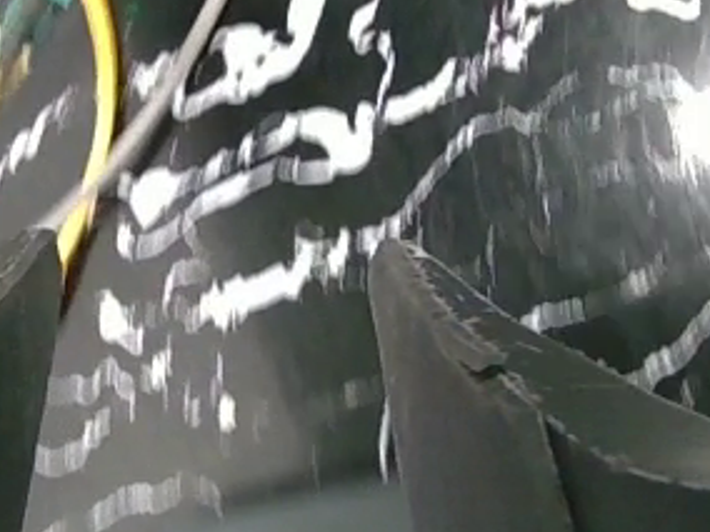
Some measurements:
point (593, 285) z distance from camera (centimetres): 29.2
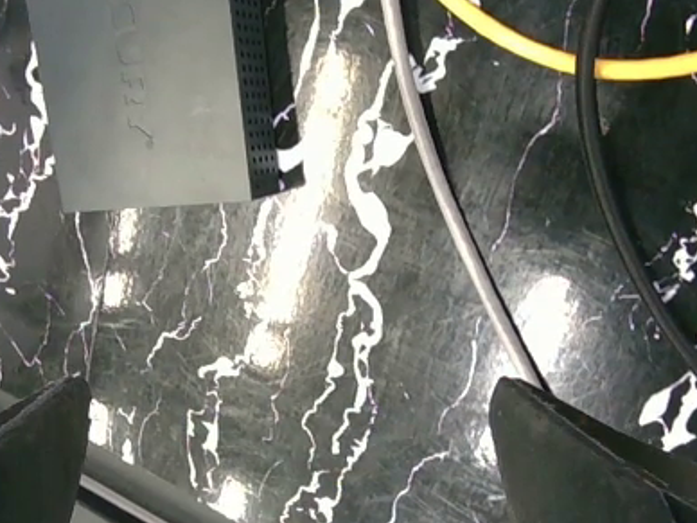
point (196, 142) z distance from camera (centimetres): 27.9
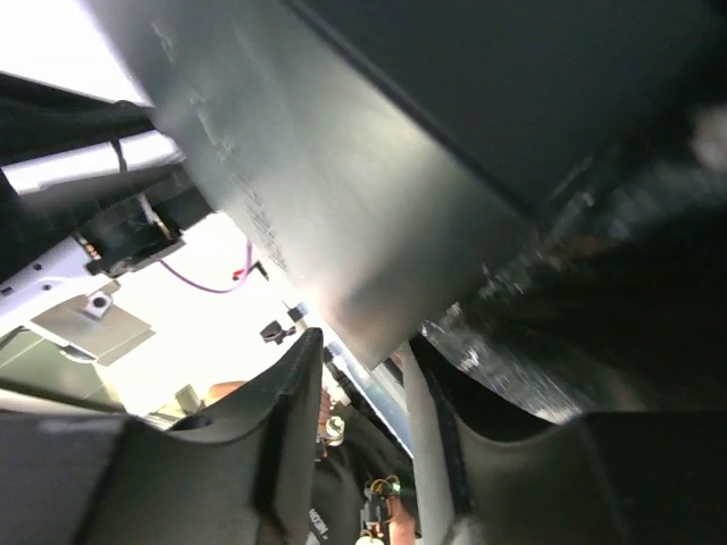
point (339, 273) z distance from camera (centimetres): 11.8
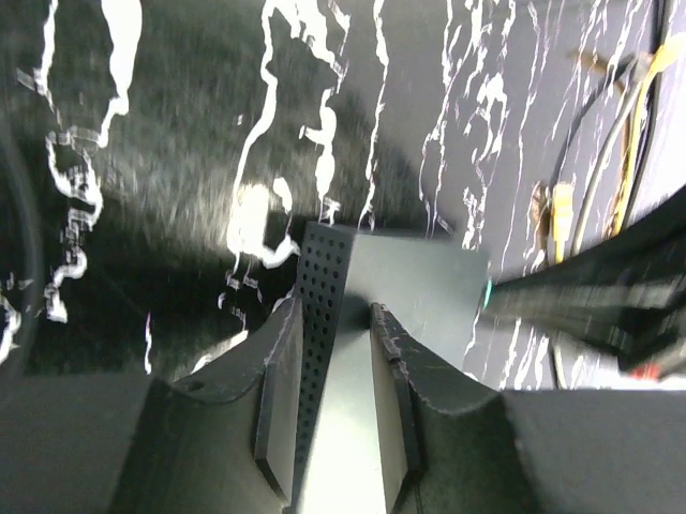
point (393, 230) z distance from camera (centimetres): 18.9
